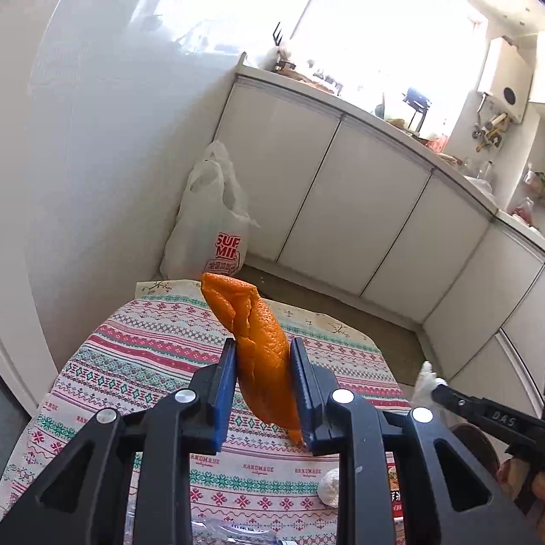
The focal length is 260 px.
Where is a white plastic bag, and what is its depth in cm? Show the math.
Pixel: (208, 239)
Edge pixels: (180, 206), (249, 229)
Apparent size = sqrt((249 - 180)^2 + (229 - 206)^2) = 73 px
Physical size: about 23.7 cm
Depth = focal length * physical size / apparent size = 260 * 23.7 / 73 = 84.4 cm
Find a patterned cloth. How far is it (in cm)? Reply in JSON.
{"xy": [144, 353], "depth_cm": 35.0}
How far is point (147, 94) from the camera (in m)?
0.367
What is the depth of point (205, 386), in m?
0.083
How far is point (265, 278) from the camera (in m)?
1.104
